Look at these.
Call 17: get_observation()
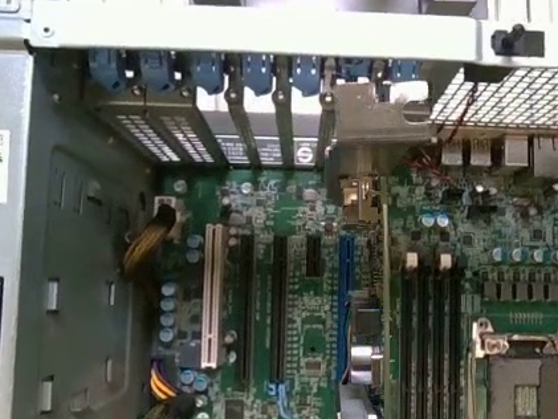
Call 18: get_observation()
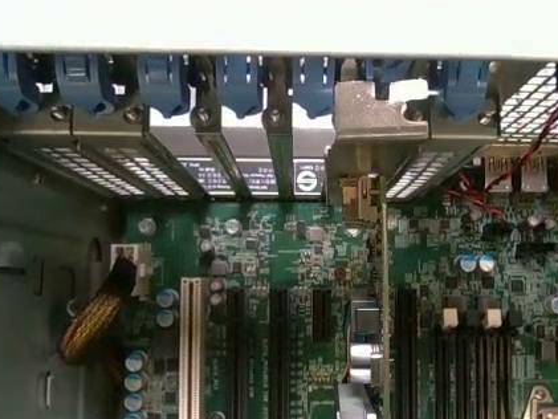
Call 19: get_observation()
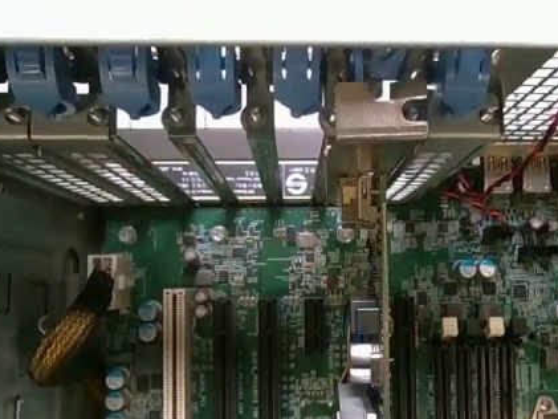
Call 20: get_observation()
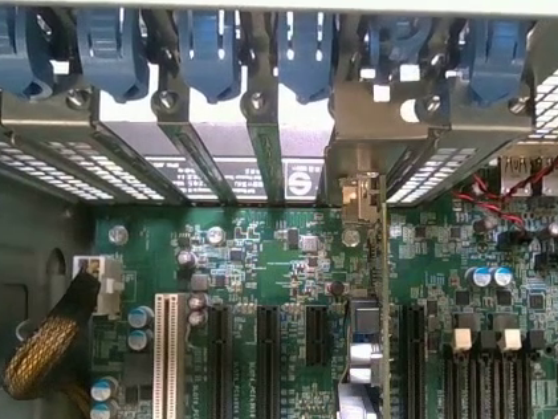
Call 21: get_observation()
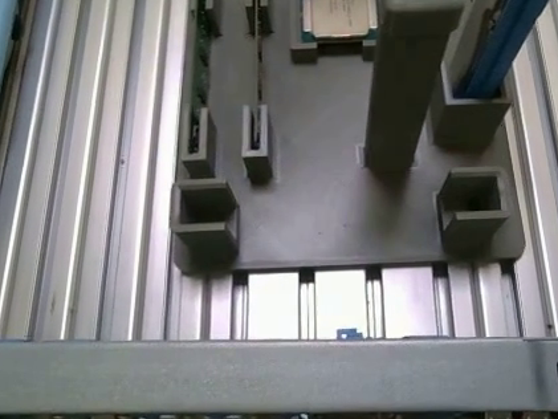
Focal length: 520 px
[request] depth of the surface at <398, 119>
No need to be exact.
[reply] 28 cm
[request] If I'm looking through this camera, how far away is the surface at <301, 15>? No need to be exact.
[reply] 36 cm
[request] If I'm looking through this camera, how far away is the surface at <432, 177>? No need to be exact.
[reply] 32 cm
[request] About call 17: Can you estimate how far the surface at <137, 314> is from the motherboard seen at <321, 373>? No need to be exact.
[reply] 12 cm
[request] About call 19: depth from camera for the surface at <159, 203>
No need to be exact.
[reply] 24 cm
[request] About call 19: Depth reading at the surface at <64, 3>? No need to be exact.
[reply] 10 cm
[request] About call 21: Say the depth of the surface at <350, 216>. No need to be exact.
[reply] 32 cm
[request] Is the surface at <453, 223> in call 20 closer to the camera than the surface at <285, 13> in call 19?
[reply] No
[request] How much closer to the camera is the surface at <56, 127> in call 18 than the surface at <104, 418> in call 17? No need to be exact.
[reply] 10 cm
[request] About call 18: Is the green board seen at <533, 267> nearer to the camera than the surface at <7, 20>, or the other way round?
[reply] The surface at <7, 20>
